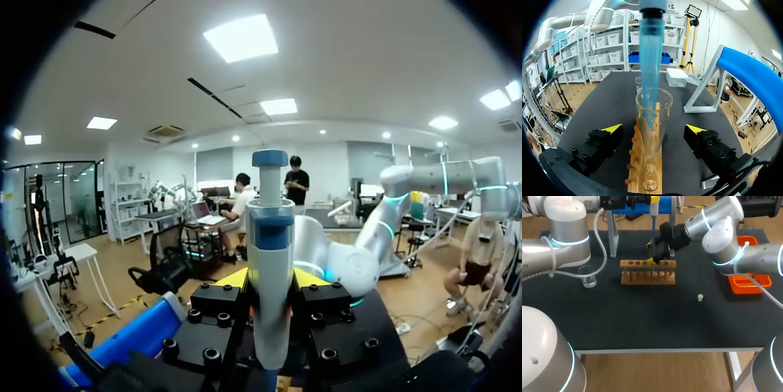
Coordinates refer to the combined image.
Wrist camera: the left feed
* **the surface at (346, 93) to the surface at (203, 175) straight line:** 5.3 m.
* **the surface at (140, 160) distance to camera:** 3.8 m.
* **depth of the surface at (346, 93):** 2.2 m.
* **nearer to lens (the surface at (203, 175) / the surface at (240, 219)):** The surface at (240, 219).
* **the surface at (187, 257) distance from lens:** 1.4 m.
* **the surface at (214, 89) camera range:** 2.0 m.
